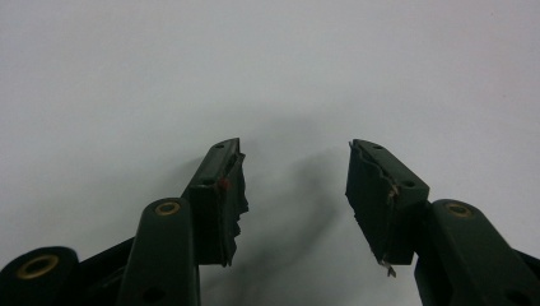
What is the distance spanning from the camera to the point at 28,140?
0.120 m

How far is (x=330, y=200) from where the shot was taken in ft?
0.378

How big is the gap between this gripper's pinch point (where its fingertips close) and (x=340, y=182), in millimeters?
22

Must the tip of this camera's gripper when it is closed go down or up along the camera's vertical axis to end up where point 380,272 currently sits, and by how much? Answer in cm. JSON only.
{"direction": "down", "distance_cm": 3.7}

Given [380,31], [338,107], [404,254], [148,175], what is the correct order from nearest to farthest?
[404,254], [148,175], [338,107], [380,31]

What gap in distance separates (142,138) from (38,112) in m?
0.051

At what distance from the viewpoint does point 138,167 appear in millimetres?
117

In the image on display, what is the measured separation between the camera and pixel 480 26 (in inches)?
6.75

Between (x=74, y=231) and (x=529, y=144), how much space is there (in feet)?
0.675

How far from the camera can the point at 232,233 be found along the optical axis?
0.083 metres

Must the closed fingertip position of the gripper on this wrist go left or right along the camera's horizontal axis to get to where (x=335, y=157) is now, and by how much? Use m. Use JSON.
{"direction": "right", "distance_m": 0.020}

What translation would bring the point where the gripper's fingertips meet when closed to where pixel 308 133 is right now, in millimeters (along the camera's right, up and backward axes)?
(8, 17, -16)

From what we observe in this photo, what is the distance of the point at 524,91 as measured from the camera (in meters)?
0.149

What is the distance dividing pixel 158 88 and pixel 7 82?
0.238 feet

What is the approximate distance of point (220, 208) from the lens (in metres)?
0.072

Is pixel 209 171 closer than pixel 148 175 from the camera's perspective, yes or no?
Yes

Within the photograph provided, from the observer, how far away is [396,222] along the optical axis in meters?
0.071

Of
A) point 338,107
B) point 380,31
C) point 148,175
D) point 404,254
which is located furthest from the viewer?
point 380,31

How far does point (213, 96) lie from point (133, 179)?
5.3 centimetres

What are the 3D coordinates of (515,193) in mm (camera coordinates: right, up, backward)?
(109, -18, -122)

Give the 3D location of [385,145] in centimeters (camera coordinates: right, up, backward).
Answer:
(5.4, 0.3, -12.9)

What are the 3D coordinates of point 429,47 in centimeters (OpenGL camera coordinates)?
(9.3, 6.1, -16.0)

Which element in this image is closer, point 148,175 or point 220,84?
point 148,175

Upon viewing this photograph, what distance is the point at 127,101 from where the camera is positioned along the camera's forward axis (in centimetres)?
13.2

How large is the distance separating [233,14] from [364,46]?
0.079m

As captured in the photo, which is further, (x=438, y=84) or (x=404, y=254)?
(x=438, y=84)
